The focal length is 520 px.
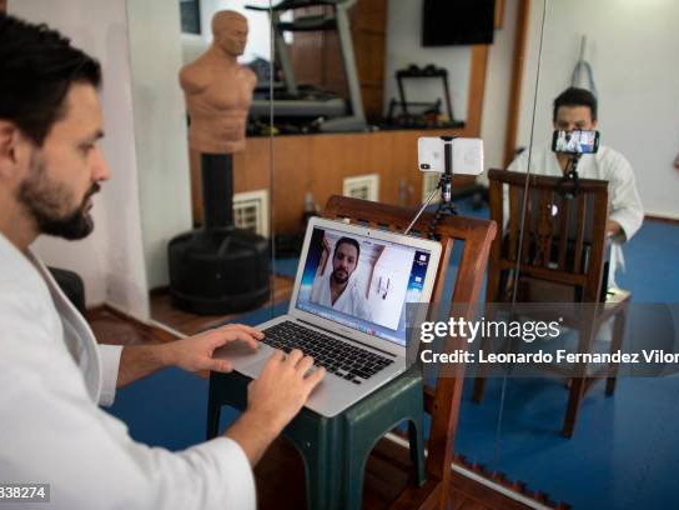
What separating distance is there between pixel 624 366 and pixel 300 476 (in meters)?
0.96

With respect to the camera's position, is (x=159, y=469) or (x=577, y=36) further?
(x=577, y=36)

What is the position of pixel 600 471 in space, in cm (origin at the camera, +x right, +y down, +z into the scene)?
(75, 62, 150)

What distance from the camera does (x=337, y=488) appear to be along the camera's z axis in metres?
0.95

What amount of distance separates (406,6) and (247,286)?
161 centimetres

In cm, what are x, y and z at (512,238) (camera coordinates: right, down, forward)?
(53, -5, 162)

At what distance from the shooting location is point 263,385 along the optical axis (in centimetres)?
86

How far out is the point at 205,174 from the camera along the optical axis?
2.73m

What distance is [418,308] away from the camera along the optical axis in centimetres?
105

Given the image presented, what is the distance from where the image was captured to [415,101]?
1688 mm

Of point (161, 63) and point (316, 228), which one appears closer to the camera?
point (316, 228)

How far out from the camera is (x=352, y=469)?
37.4 inches

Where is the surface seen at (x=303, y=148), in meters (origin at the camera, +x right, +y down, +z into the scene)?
(-0.18, -0.54, 2.65)

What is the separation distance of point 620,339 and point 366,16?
1.76 metres

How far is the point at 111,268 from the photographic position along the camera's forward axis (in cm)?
282

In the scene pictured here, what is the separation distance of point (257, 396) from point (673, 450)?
45.7 inches

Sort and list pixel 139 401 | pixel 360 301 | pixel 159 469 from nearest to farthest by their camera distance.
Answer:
pixel 159 469 → pixel 360 301 → pixel 139 401

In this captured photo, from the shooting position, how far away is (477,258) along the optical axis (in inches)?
42.0

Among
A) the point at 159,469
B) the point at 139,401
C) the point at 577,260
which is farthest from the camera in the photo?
the point at 139,401

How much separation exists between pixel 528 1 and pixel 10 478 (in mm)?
1477

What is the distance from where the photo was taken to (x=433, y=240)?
1.06 metres

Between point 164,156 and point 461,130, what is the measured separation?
182 centimetres

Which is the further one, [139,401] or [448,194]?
[139,401]
